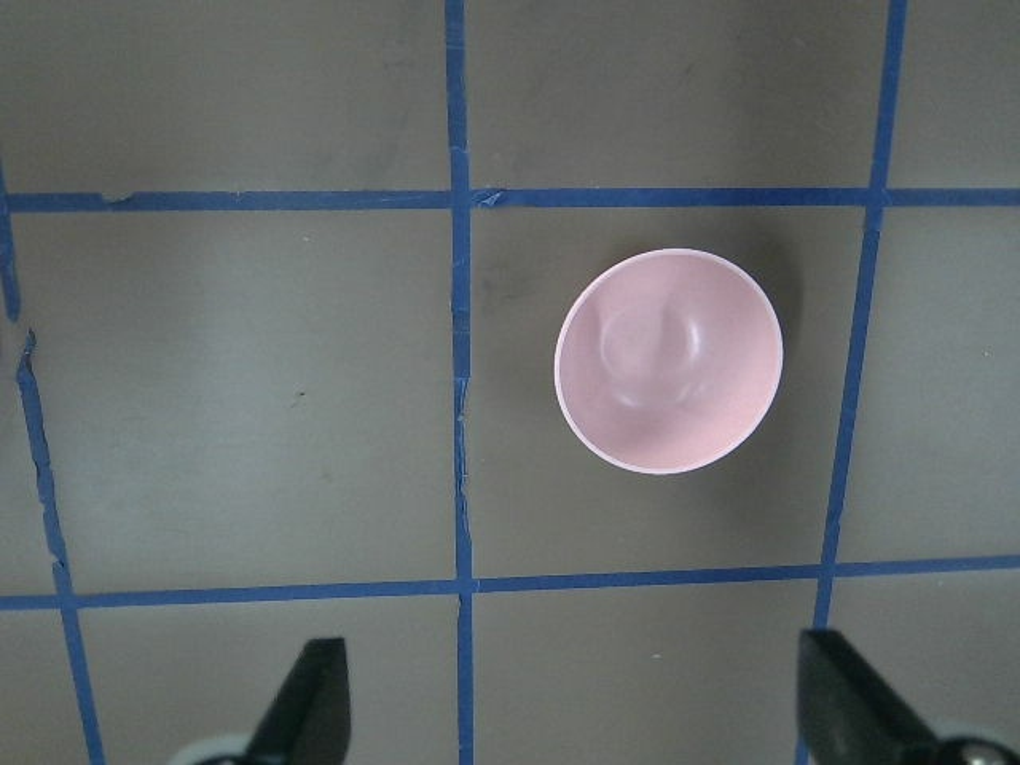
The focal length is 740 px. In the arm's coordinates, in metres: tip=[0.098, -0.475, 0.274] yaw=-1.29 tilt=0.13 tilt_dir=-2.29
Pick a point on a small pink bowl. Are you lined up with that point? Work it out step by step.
Small pink bowl: at (671, 341)
Where the gripper would land: (502, 382)
Error right in the picture ≈ 0.098 m
Error up in the picture ≈ 0.022 m
Picture right, in the arm's axes = (cos(yaw), sin(yaw)) = (cos(-1.29), sin(-1.29)) = (0.277, -0.961)
Picture up, in the arm's axes = (-sin(yaw), cos(yaw)) = (0.961, 0.277)
Move = error right × picture right + error up × picture up = 0.098 × (0.277, -0.961) + 0.022 × (0.961, 0.277) = (0.048, -0.088) m
New position = tip + move = (0.098, -0.475) + (0.048, -0.088) = (0.146, -0.563) m
Length of the move = √(0.048² + (-0.088)²) = 0.100 m
Lined up (within 0.02 m)? 0.100 ≥ 0.02, so no
